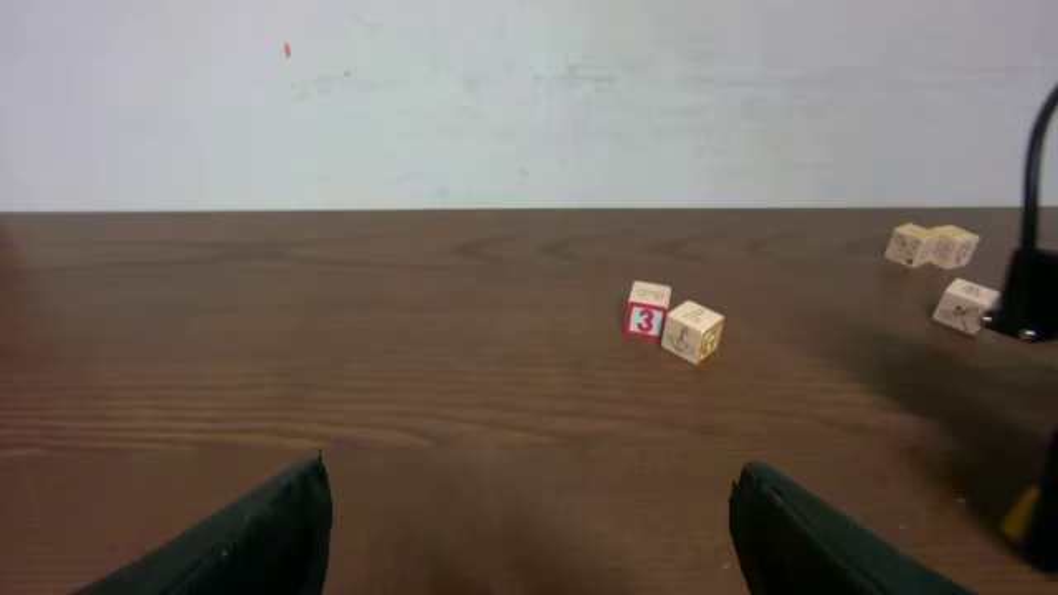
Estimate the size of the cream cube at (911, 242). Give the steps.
Actual size ≈ 3.6 cm
Edge pixels: (904, 263), (918, 226)
Apparent size = √((918 - 904)² + (263 - 226)²) = 40 px
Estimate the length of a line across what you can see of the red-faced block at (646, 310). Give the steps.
Actual size ≈ 3.9 cm
Edge pixels: (642, 335), (652, 285)
Apparent size = √((652 - 642)² + (335 - 285)²) = 51 px
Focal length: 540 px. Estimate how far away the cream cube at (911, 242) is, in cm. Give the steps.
Distance from the camera = focal length · actual size / apparent size = 540 · 3.6 / 40 = 48.6 cm
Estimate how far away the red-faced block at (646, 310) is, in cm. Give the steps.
Distance from the camera = focal length · actual size / apparent size = 540 · 3.9 / 51 = 41.3 cm
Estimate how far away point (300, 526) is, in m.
0.08
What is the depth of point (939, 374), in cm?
37.8
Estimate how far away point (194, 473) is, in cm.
29.9
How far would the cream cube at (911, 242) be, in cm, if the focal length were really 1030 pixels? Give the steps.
Distance from the camera = focal length · actual size / apparent size = 1030 · 3.6 / 40 = 92.7 cm
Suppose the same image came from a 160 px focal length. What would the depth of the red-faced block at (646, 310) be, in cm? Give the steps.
Distance from the camera = focal length · actual size / apparent size = 160 · 3.9 / 51 = 12.2 cm
